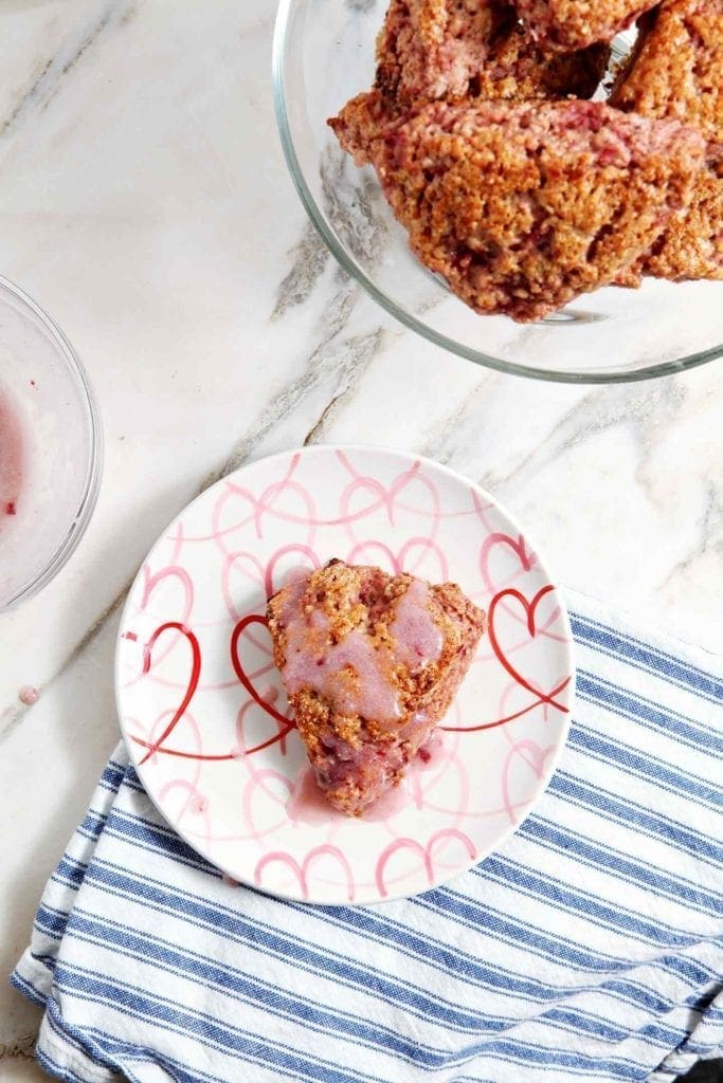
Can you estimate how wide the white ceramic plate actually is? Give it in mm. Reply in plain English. My estimate is 160 mm.
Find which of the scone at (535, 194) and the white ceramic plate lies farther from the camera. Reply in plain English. I'd go with the white ceramic plate.
